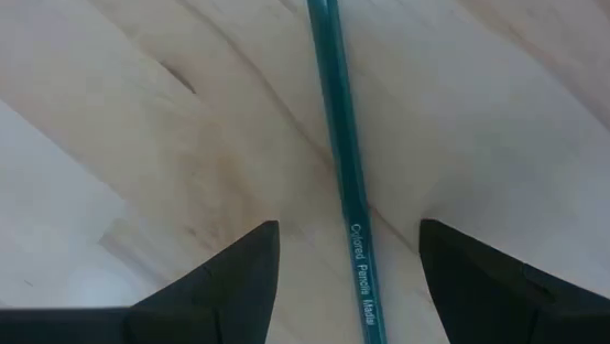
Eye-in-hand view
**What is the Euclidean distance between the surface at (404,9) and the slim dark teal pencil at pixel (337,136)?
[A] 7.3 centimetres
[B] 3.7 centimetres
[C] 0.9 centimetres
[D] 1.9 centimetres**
B

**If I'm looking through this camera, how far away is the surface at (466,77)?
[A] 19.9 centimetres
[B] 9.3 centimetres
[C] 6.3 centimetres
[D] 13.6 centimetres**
B

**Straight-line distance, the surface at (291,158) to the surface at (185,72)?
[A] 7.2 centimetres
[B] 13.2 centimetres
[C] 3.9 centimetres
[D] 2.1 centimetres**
C

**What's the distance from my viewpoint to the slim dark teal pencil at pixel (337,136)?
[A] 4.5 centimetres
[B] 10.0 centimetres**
B

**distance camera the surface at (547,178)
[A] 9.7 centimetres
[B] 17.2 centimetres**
A

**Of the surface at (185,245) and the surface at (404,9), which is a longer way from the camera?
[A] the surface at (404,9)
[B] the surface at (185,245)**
B

